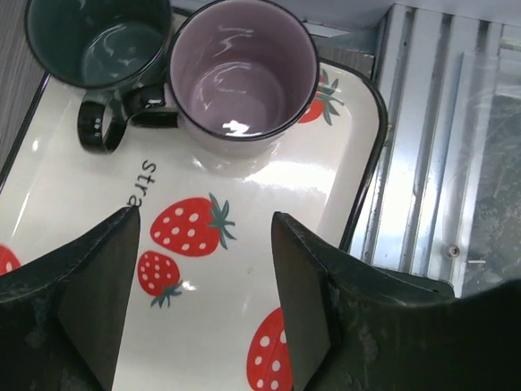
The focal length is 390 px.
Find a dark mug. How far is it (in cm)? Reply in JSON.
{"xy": [98, 6], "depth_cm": 27.8}
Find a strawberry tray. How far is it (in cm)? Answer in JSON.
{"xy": [203, 342], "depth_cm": 29.2}
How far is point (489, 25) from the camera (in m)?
0.314
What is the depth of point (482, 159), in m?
0.300
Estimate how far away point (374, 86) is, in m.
0.296
